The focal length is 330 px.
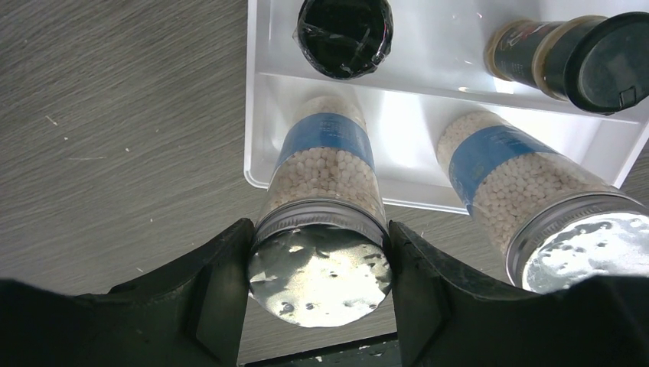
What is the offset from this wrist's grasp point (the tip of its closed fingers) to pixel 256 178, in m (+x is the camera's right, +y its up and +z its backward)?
(-0.049, 0.023, -0.105)

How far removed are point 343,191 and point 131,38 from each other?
229mm

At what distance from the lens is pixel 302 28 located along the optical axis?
139 millimetres

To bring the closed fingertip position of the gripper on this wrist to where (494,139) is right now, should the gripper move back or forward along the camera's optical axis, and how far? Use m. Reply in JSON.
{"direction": "forward", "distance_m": 0.051}

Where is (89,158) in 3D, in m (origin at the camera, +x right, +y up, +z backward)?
(-0.214, 0.025, -0.298)

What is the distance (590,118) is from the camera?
24.9 centimetres

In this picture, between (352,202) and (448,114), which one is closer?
(352,202)

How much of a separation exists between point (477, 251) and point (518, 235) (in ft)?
0.617

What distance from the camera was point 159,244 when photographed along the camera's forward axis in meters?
0.336

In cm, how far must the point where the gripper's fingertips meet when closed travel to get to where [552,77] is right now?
13.2

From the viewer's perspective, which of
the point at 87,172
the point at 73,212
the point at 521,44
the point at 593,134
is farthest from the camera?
the point at 73,212

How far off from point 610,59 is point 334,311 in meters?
0.155

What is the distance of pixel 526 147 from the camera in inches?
7.06

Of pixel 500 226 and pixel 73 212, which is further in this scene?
pixel 73 212

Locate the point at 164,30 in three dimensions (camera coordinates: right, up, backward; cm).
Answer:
(-12.1, 11.7, -24.7)

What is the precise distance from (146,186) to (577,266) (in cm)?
32.2

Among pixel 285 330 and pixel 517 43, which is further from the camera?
pixel 285 330

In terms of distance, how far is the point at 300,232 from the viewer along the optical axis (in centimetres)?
11.1

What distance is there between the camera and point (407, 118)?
0.854ft

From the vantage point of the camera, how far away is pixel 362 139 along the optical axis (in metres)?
0.185

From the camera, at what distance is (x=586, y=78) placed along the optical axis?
14.1 cm

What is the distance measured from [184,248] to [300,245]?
264mm

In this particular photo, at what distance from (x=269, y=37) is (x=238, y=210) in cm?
15.6

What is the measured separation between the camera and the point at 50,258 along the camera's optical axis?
1.163 feet

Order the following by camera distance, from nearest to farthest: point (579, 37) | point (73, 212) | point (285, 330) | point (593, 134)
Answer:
point (579, 37) < point (593, 134) < point (73, 212) < point (285, 330)

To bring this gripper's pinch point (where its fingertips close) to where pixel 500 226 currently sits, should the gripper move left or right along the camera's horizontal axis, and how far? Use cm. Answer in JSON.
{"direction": "right", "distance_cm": 8.8}

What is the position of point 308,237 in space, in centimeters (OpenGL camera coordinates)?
(-0.5, -1.7, -11.2)
